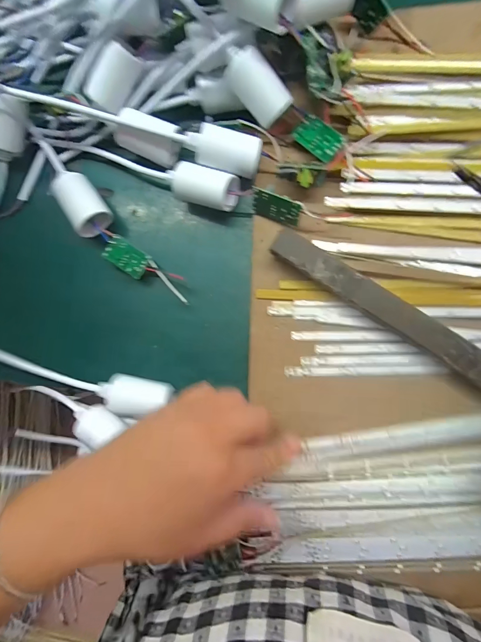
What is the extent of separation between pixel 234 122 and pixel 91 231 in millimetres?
138

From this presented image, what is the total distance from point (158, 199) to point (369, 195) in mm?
164

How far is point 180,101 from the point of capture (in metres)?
0.252

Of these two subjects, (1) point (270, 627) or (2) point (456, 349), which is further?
(2) point (456, 349)

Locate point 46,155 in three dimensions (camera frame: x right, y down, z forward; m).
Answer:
(-0.161, -0.137, 0.271)

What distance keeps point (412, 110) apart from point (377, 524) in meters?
0.289

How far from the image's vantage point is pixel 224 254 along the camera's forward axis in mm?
261

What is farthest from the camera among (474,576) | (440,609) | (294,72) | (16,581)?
(294,72)

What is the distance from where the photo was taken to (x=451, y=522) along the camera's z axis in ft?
0.730

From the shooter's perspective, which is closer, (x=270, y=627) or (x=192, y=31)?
(x=270, y=627)

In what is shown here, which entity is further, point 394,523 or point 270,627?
point 394,523

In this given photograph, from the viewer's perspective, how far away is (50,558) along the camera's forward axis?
6.40 inches

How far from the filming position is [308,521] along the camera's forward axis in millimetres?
237

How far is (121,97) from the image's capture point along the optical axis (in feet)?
0.810

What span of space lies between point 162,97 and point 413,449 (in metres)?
0.312

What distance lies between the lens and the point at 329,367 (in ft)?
0.788

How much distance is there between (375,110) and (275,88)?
7.1cm

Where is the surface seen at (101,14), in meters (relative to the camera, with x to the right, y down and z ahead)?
(-0.093, -0.205, 0.218)

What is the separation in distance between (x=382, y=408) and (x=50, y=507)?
0.215m

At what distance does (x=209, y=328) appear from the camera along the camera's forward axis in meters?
0.256

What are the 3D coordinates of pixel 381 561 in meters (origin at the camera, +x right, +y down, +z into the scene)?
(0.099, 0.168, 0.228)

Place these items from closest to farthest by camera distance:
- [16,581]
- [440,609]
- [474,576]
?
[16,581] < [440,609] < [474,576]

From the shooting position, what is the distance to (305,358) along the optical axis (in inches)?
9.54
